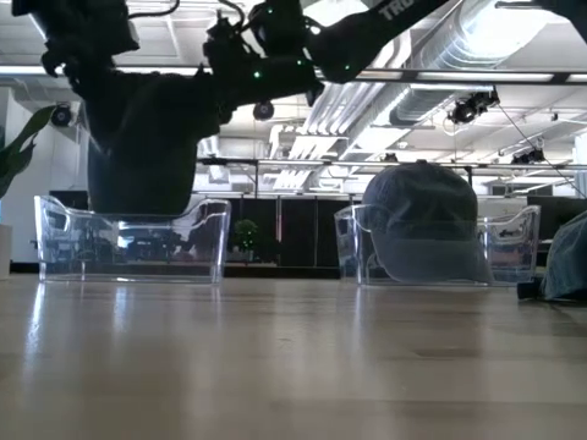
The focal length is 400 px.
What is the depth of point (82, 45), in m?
0.469
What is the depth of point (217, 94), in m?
0.480
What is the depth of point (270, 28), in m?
0.545
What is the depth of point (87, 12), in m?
0.578
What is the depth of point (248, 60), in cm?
53.8
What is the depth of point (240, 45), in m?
0.530
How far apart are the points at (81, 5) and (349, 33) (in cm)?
37.7
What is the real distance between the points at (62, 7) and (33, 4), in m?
0.039
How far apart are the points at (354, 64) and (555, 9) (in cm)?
22.5
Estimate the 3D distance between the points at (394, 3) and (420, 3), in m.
0.030
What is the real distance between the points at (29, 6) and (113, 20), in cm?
11.9
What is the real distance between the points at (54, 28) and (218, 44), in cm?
24.0
